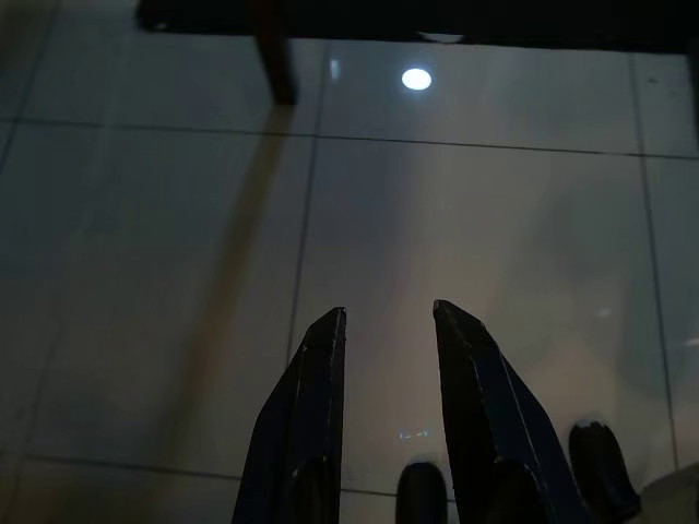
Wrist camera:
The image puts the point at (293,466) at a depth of 67 mm.
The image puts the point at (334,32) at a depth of 861 mm.
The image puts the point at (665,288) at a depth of 697 mm.
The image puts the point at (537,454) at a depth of 68 mm.
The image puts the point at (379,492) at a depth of 626 mm.
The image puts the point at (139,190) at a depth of 810 mm.
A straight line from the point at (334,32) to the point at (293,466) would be 932 mm long.
